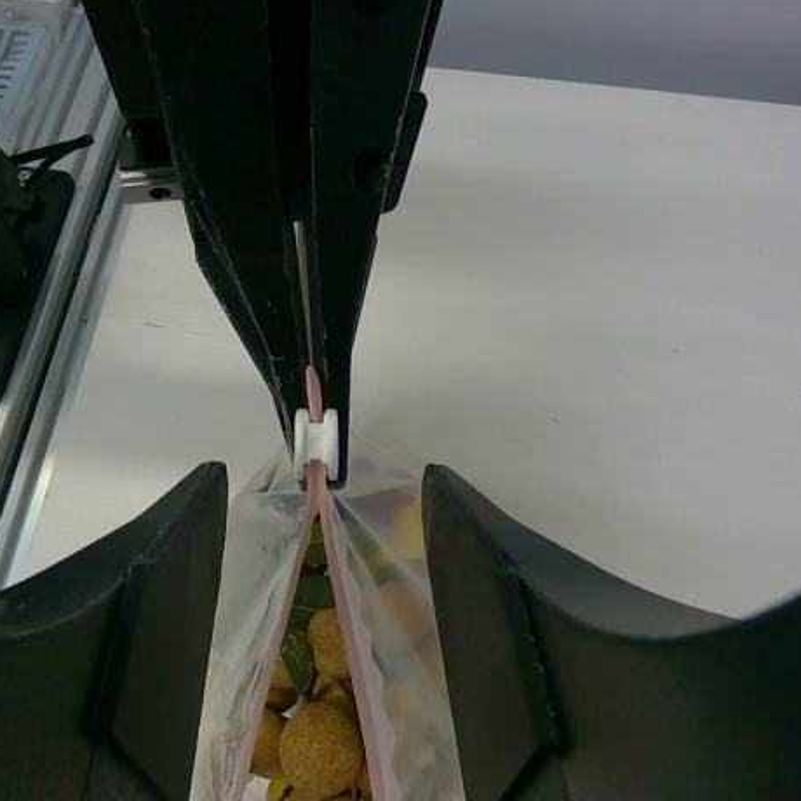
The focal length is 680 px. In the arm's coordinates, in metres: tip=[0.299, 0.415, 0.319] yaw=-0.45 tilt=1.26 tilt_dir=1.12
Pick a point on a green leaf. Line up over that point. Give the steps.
Green leaf: at (298, 660)
Spot straight below the gripper: (323, 492)
Gap right in the image: about -0.009 m
Gap up in the image: about -0.034 m
Image right, in the arm's axes = (cos(yaw), sin(yaw)) = (cos(-0.45), sin(-0.45)) = (0.900, -0.435)
Image up, in the arm's axes = (-sin(yaw), cos(yaw)) = (0.435, 0.900)
Move = gap right * image right + gap up * image up = -0.009 * (0.900, -0.435) + (-0.034) * (0.435, 0.900) = (-0.023, -0.027) m
Target = tip + move = (0.299, 0.415) + (-0.023, -0.027) = (0.276, 0.388) m
Length of the move = sqrt((-0.023)^2 + (-0.027)^2) = 0.035 m
Lined up already (within 0.02 m)? 0.035 >= 0.02, so no
